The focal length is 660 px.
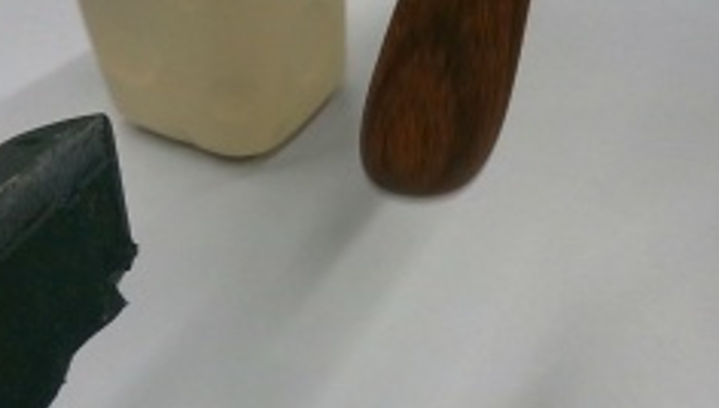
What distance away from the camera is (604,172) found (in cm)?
26.0

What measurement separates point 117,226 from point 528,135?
0.217m

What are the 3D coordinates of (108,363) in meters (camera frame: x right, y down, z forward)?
(-0.074, 0.047, 0.203)

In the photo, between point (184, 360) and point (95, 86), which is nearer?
point (184, 360)

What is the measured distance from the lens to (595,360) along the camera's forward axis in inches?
7.76

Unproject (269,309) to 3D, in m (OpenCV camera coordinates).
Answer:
(-0.028, 0.033, 0.215)

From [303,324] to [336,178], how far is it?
0.069 meters

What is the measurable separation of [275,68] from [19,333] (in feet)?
0.594

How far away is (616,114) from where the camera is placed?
0.945 ft

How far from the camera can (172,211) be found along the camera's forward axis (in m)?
0.249

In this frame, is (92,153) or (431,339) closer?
(92,153)

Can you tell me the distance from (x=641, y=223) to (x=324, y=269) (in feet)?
0.384

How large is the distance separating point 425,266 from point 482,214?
0.034 meters

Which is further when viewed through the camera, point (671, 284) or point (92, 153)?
point (671, 284)

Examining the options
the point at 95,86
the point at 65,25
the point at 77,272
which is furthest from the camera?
the point at 65,25

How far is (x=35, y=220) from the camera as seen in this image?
0.239 ft

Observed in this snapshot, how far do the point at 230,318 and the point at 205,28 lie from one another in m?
0.096

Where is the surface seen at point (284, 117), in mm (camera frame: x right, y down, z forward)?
(-29, -34, 259)

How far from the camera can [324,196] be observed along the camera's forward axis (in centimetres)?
25.2

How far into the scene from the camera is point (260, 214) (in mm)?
246

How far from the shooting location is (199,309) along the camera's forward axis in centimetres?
21.6

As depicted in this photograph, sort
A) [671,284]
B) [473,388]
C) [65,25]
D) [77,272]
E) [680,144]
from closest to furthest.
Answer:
[77,272] → [473,388] → [671,284] → [680,144] → [65,25]

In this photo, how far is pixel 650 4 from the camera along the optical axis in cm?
36.4
